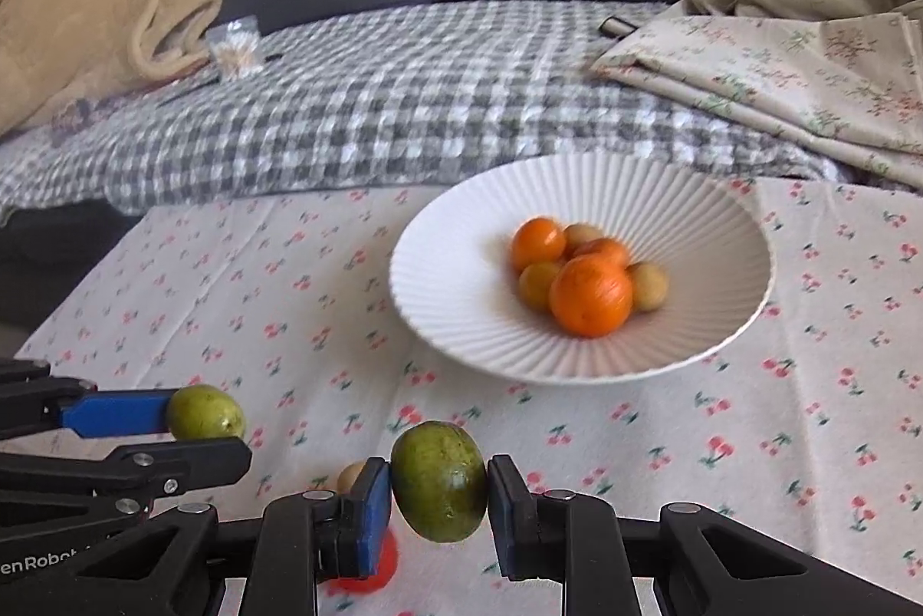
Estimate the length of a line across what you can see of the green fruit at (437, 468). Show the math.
Physical size ≈ 3.1 cm
Opposite edges: (434, 421), (442, 544)
Size in the image = √((442 − 434)² + (544 − 421)²) = 123 px
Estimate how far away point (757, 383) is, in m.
0.259
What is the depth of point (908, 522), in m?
0.179
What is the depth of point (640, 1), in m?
0.707
